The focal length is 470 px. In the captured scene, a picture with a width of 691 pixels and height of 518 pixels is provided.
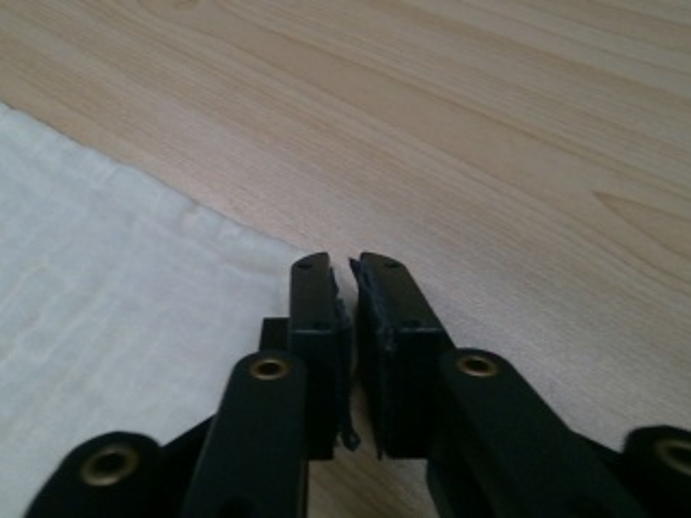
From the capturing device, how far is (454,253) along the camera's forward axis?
126mm

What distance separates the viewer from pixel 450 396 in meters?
0.07

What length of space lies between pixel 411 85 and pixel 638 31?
79 mm

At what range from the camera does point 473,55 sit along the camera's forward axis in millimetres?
160

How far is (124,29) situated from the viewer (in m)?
0.17

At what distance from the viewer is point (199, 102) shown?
0.15 meters

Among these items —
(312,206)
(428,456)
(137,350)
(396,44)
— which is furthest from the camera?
(396,44)

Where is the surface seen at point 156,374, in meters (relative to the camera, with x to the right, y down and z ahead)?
(-0.046, 0.028, 0.109)

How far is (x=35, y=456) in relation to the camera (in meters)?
0.10

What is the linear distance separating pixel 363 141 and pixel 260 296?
0.06 m

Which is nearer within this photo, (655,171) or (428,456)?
(428,456)

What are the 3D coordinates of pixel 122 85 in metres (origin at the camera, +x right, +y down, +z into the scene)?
(-0.077, -0.060, 0.156)

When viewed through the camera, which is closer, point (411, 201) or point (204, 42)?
point (411, 201)

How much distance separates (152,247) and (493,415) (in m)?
0.10

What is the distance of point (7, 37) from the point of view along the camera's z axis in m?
0.17

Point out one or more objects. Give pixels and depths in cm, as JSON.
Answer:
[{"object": "cloth", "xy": [9, 324], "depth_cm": 11.5}]

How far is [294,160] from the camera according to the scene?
0.14m
